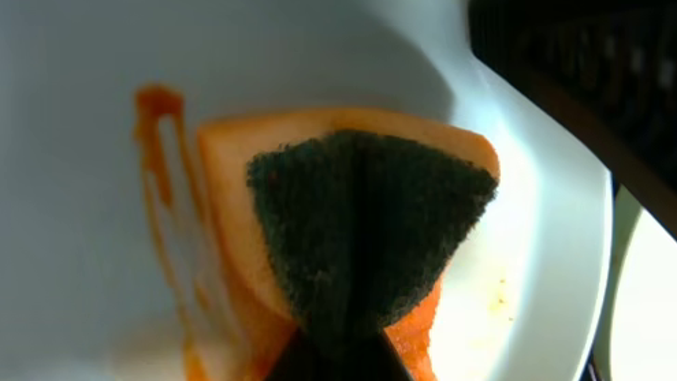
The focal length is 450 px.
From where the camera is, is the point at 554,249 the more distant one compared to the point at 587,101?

yes

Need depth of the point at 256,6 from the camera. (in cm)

approximately 8.5 centimeters

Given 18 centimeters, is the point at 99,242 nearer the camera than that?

yes

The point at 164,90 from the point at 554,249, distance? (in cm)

approximately 9.9 centimeters

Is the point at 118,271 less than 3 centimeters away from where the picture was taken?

no

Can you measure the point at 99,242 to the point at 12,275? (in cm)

approximately 1.7 centimeters

